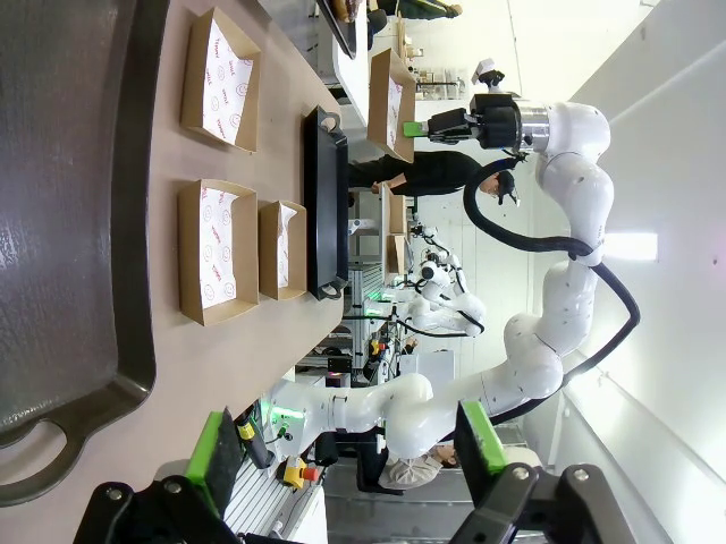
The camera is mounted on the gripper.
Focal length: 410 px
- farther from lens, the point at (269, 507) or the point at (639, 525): The point at (639, 525).
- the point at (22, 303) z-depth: 0.20 m.
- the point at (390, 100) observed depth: 0.55 m.
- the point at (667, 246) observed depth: 2.21 m.
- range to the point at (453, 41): 4.10 m.
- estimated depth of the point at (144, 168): 0.29 m.
